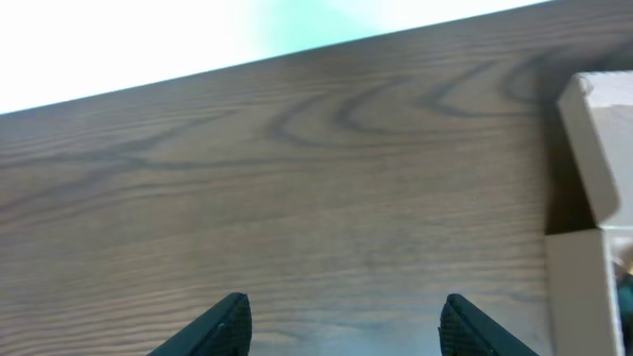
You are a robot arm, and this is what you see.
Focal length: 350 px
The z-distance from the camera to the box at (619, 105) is 336mm.
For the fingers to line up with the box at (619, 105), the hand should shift 274mm to the right.
